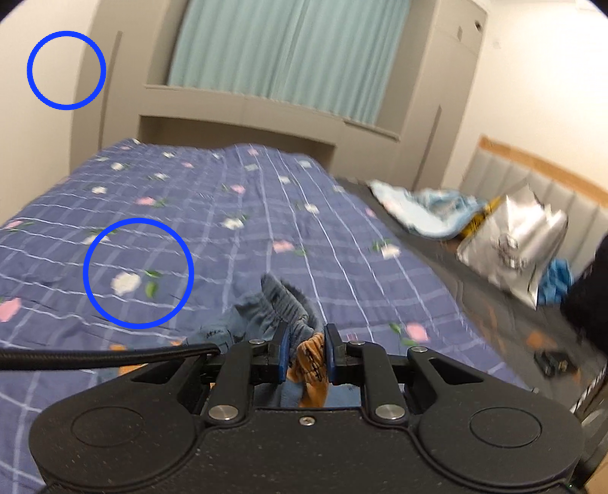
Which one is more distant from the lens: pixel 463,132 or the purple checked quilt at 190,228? pixel 463,132
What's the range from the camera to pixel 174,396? 64mm
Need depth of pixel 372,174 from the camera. 2022mm
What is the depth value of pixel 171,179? 739mm
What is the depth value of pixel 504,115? 1485mm
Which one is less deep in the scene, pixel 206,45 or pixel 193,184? pixel 193,184
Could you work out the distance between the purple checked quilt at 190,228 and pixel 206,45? 2002mm
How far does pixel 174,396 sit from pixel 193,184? 794mm
